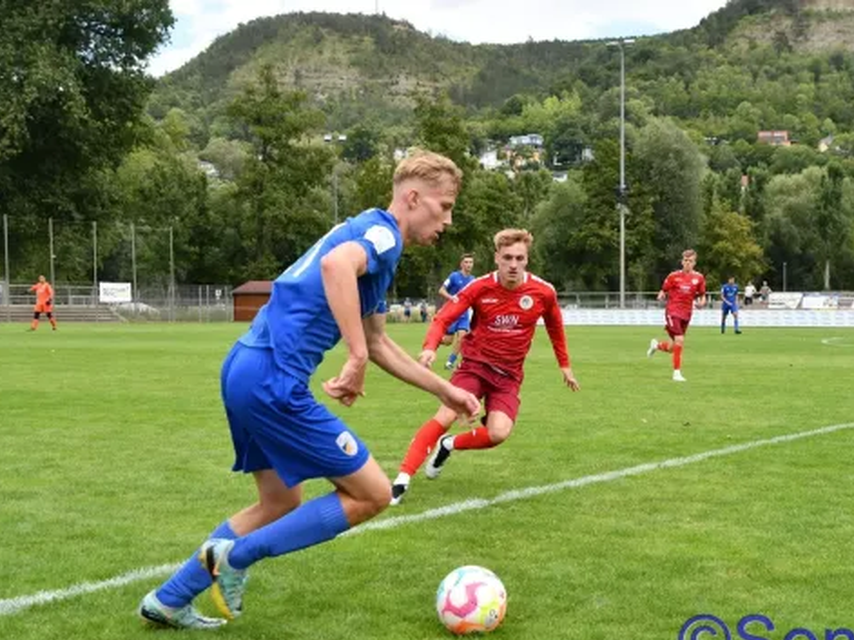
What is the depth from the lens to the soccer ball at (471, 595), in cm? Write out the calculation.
Edge pixels: (435, 599), (508, 599)
Actual size parallel to the image plane ≈ 30.0 cm
Size in the image = 508 − 435 = 73 px
Focal length ≈ 1030 px
Depth = focal length × actual size / size in the image = 1030 × 30.0 / 73 = 423.3 cm
